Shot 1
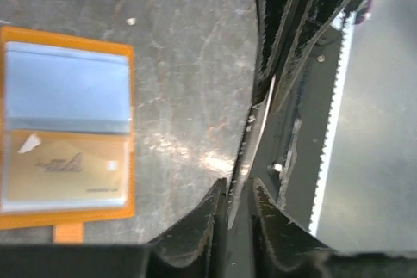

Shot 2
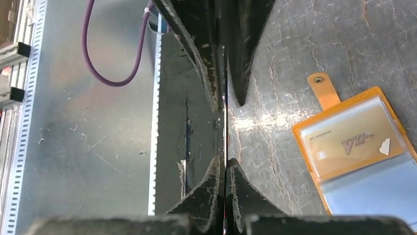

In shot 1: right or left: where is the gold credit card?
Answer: left
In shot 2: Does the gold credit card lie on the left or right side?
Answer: right
